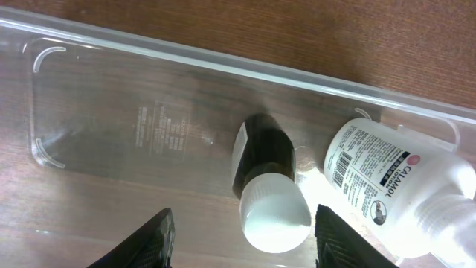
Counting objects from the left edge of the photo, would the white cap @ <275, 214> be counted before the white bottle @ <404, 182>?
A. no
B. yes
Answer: B. yes
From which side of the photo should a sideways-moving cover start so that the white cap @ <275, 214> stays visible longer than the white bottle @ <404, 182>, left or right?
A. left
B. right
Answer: B. right
